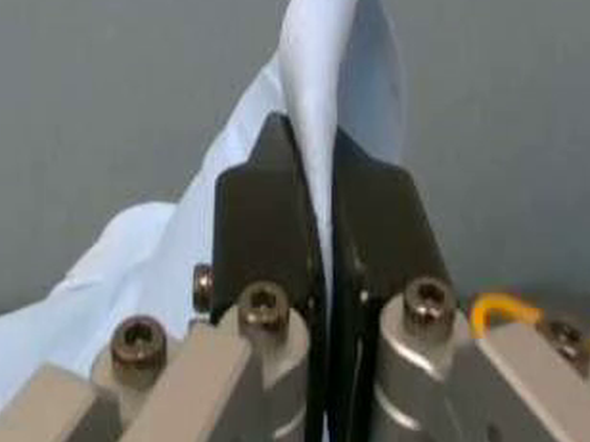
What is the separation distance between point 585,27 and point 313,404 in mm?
540

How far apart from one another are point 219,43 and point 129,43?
2.71 inches

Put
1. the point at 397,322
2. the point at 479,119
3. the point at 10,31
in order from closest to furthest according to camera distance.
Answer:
the point at 397,322 → the point at 10,31 → the point at 479,119

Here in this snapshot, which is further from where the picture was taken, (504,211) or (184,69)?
(504,211)

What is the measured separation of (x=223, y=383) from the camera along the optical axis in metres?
0.08

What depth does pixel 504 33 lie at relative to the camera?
0.54 m

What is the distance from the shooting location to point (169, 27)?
458 mm

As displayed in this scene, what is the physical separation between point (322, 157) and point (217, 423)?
0.178 feet

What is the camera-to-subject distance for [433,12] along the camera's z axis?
513mm

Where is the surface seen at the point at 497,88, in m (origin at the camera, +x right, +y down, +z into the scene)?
(0.176, -0.088, 0.559)

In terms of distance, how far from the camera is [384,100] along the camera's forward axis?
6.02 inches

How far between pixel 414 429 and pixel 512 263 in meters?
0.59

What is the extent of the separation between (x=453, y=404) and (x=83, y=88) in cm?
42.4

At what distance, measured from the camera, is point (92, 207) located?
0.50 m

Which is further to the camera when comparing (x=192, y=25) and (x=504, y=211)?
(x=504, y=211)

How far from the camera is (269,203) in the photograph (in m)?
0.11

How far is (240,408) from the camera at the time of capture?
0.08 meters

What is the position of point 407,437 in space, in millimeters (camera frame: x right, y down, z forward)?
(16, 23, 94)

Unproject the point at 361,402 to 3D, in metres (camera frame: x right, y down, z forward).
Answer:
(0.010, 0.021, 0.102)

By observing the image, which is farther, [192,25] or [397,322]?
[192,25]

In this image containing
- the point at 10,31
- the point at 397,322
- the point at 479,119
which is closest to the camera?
the point at 397,322

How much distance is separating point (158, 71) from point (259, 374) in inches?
16.17

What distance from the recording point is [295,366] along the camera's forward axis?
0.09m
